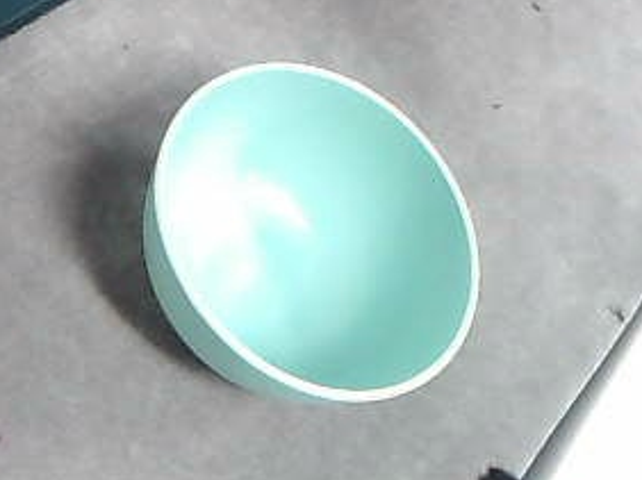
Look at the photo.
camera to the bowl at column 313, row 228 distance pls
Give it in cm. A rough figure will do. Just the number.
40
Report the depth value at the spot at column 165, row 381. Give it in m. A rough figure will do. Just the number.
0.35
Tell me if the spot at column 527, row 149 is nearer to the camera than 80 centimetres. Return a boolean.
true
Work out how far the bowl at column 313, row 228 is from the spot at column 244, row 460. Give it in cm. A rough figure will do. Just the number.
10
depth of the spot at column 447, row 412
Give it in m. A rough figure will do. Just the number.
0.40
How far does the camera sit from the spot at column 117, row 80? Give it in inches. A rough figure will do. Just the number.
15
